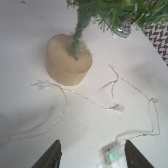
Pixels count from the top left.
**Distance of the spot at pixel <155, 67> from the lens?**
483 mm

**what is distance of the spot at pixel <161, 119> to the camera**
317 mm

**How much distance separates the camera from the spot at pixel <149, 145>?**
250 mm

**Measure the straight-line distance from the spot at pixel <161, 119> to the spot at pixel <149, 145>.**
119 mm

